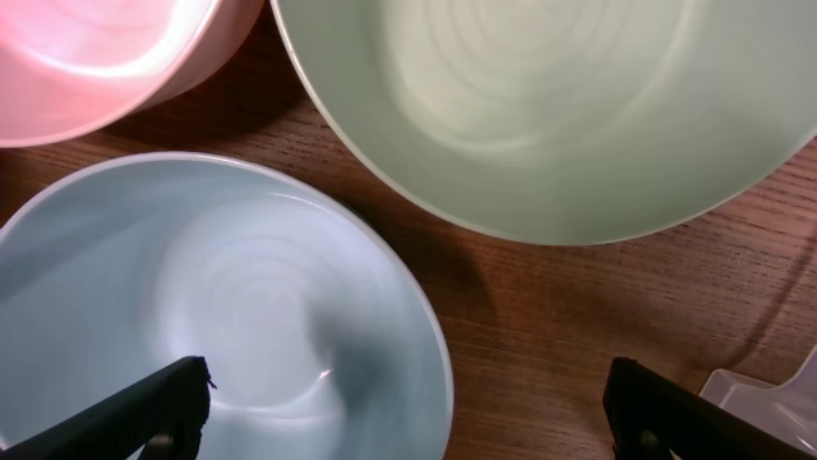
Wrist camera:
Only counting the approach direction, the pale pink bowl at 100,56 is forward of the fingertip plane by 7 cm.
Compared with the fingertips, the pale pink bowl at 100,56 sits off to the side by 9 cm left.
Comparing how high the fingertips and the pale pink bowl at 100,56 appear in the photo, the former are lower.
